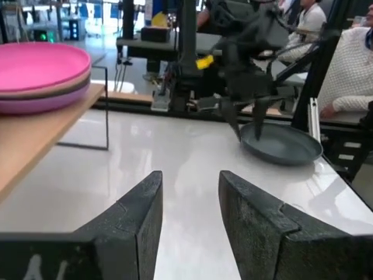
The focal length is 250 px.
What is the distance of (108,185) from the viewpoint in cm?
44.3

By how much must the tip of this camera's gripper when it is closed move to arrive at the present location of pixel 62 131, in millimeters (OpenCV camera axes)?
(-162, -32, 203)

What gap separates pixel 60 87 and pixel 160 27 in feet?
2.74

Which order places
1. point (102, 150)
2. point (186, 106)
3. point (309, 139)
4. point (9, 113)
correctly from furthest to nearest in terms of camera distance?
point (186, 106) → point (309, 139) → point (102, 150) → point (9, 113)

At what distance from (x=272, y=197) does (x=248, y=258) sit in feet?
0.07

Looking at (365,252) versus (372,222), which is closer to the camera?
(365,252)

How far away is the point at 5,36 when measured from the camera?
338.7 cm

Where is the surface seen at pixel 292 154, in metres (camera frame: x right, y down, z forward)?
(0.251, 0.035, 0.621)

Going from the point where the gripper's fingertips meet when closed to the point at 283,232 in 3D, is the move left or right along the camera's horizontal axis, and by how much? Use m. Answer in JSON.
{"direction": "right", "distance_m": 0.020}

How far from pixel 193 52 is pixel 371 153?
2.037 ft

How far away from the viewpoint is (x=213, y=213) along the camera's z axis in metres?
0.42

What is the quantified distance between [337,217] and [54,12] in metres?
4.90

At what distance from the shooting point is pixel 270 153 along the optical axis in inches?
24.33

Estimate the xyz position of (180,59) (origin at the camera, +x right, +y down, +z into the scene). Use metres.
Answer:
(-0.017, -0.216, 0.679)

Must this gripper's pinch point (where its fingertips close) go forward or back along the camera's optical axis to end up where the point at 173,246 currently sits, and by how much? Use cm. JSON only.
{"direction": "forward", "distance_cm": 24.1}

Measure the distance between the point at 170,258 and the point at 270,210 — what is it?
30.0cm

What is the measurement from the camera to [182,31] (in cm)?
66.0

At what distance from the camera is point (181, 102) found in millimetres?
735

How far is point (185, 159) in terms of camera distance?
0.55m

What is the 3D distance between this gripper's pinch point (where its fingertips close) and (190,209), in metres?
0.32

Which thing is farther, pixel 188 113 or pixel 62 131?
pixel 188 113

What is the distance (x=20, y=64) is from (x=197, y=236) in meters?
0.39

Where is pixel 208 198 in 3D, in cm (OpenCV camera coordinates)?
(3.8, 10.4, 44.8)

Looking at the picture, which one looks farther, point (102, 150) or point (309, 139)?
point (309, 139)

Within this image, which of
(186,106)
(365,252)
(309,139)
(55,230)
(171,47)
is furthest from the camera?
(171,47)

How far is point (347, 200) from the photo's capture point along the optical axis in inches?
19.56

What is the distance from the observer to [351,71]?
1095 millimetres
